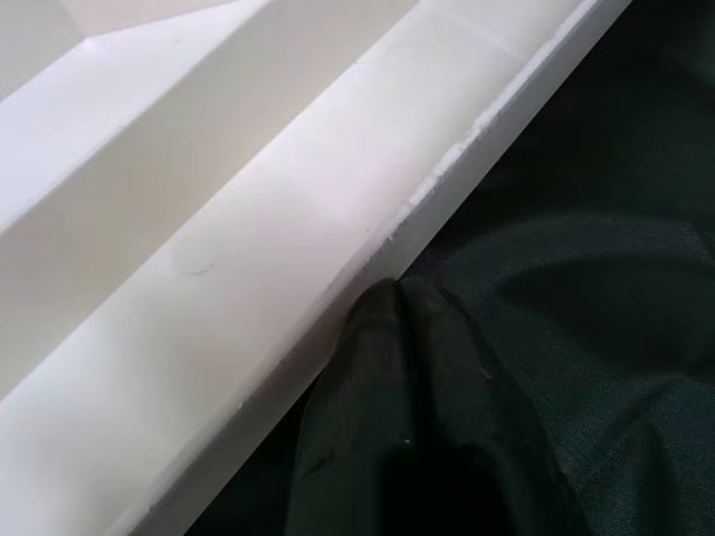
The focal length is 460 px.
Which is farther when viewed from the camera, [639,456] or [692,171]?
[692,171]

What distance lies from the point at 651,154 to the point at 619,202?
1.9cm

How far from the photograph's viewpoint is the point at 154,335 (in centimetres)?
13.6

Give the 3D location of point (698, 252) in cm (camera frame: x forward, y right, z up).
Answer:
(11.7, 8.7, 0.4)

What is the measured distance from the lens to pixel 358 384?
6.2 cm

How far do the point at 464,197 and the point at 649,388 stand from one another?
62mm

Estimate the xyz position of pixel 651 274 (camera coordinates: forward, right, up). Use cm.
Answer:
(11.5, 7.3, -0.2)

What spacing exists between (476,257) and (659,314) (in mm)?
46

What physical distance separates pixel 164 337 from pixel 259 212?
50 mm

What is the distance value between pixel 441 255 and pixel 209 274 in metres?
0.07

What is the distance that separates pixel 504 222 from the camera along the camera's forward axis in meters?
0.12

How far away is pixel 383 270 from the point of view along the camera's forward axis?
3.77 inches

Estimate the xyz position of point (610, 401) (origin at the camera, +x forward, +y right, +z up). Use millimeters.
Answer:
(101, 55, -30)

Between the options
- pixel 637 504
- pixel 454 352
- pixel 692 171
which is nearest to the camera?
pixel 454 352

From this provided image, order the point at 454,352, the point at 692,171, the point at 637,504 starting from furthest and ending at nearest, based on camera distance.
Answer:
the point at 692,171 > the point at 637,504 > the point at 454,352

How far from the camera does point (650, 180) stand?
0.12 meters

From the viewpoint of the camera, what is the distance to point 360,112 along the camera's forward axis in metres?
0.17

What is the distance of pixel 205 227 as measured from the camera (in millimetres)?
152

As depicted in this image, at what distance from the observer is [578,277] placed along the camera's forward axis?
114 millimetres

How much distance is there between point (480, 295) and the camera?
0.11 metres

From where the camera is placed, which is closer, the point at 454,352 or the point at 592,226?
the point at 454,352

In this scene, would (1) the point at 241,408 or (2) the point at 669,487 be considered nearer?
(1) the point at 241,408

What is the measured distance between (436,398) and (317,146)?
12.0 centimetres
